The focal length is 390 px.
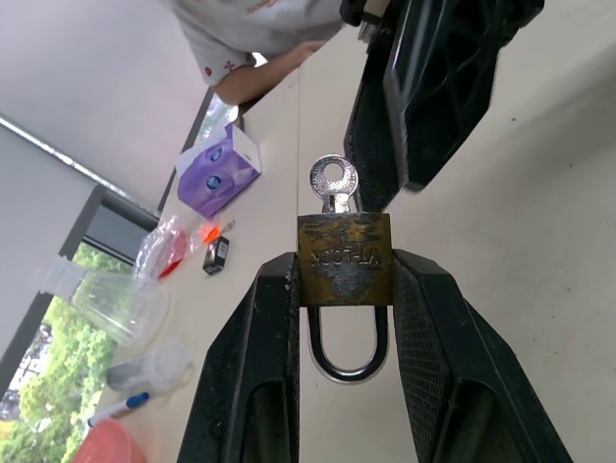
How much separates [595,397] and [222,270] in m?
0.379

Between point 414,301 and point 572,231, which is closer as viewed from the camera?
point 414,301

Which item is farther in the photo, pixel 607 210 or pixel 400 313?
pixel 607 210

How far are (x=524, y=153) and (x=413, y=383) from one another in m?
0.220

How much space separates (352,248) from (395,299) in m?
0.016

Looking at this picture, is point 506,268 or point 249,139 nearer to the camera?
point 506,268

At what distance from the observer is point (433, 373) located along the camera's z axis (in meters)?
0.065

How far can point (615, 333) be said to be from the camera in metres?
0.168

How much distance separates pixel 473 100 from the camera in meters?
0.096

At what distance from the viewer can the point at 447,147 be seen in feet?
0.326

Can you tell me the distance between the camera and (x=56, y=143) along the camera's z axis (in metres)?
0.844

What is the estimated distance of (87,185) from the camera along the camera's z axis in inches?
33.60

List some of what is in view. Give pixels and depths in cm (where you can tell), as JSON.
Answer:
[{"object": "brass padlock", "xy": [345, 260], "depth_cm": 9.7}, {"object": "white sleeve", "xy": [211, 53], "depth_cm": 83.2}, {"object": "silvery shackle", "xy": [349, 352]}, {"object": "key", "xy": [333, 183], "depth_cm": 10.9}]

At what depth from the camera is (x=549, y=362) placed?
0.180 meters

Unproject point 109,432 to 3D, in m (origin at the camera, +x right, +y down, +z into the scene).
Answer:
(-0.205, 0.207, 0.392)

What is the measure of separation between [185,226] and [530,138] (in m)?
0.500

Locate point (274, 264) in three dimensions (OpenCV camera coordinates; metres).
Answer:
(-0.008, 0.008, 0.089)

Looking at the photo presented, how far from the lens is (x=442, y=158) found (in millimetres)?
101
